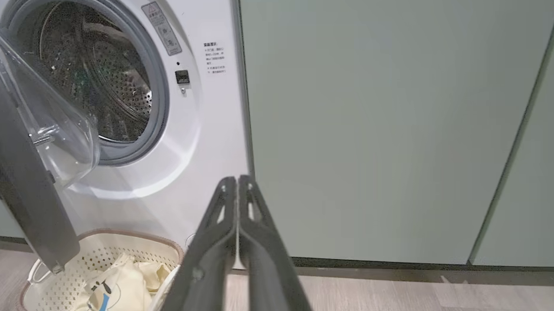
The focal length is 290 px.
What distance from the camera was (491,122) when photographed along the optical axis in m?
0.470

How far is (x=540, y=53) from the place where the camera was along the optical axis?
418 mm

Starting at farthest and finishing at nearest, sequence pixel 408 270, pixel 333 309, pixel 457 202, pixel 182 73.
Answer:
pixel 408 270
pixel 333 309
pixel 457 202
pixel 182 73

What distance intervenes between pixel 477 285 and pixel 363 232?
0.313 metres

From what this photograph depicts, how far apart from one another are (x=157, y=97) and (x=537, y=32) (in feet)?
1.838

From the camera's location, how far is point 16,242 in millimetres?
805

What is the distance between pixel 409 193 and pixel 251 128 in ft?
0.983

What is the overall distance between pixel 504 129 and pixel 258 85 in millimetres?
382

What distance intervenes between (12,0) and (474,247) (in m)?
0.943

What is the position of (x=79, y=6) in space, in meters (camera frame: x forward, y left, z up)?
(0.461, 0.351, 0.269)

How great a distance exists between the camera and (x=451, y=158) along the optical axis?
503 mm

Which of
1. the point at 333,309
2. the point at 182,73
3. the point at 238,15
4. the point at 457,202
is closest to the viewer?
the point at 238,15

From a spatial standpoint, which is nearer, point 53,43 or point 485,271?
point 53,43

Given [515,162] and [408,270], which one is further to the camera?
[408,270]

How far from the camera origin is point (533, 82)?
438 mm

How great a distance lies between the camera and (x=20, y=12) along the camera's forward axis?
0.414m

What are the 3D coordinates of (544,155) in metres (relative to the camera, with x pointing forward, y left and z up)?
(0.493, -0.419, 0.001)

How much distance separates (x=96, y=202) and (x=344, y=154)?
53.2 cm

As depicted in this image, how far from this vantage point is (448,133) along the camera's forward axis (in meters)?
0.481

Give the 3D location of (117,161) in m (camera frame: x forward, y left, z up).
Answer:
(0.560, 0.330, -0.013)

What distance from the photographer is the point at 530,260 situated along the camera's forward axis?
1.993 ft

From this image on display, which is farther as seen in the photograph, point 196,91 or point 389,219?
point 389,219

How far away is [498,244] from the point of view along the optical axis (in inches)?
23.28
